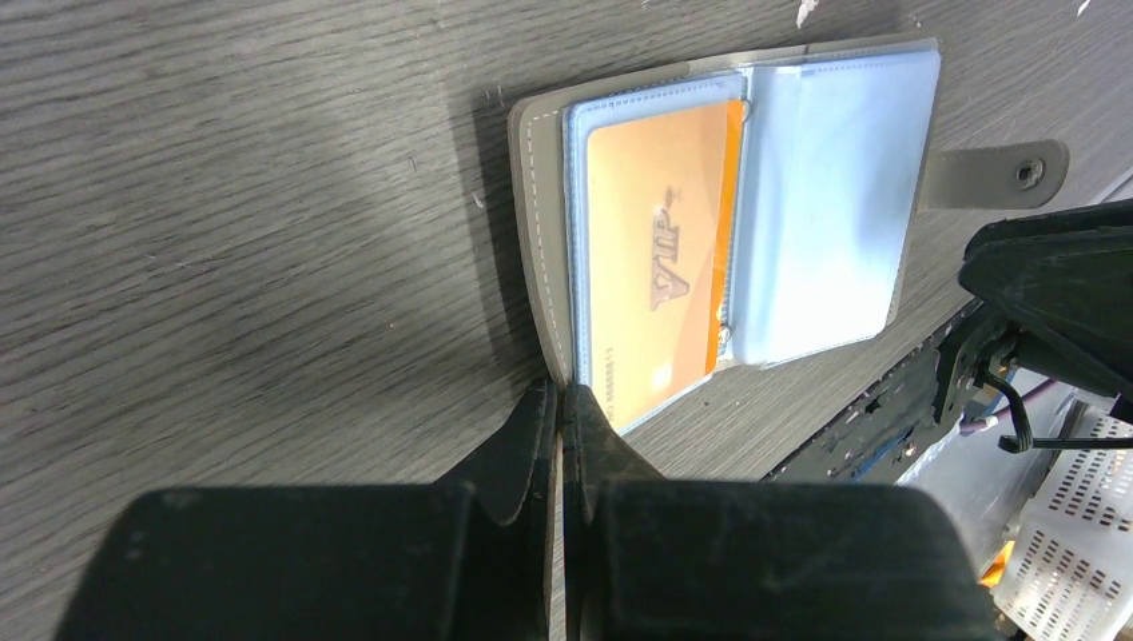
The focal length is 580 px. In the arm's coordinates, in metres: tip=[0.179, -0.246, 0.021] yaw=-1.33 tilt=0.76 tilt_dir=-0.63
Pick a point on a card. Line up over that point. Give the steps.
Card: pixel (663, 159)
Spot straight below the gripper: (531, 377)
Offset right in the image ≈ 0.029 m
Offset up in the image ≈ 0.057 m
Image right, in the arm's axes = (cos(yaw), sin(yaw)) = (cos(-1.33), sin(-1.33)) = (0.238, -0.971)
Image up, in the arm's axes = (-sin(yaw), cos(yaw)) = (0.971, 0.238)
Move = offset right * image right + offset up * image up = 0.029 * (0.238, -0.971) + 0.057 * (0.971, 0.238) = (0.062, -0.015) m
Goal = tip + move = (0.179, -0.246) + (0.062, -0.015) = (0.241, -0.261) m
Distance to move = sqrt(0.062^2 + (-0.015)^2) = 0.064 m
Lined up to begin with (within 0.02 m)? 0.064 >= 0.02, so no
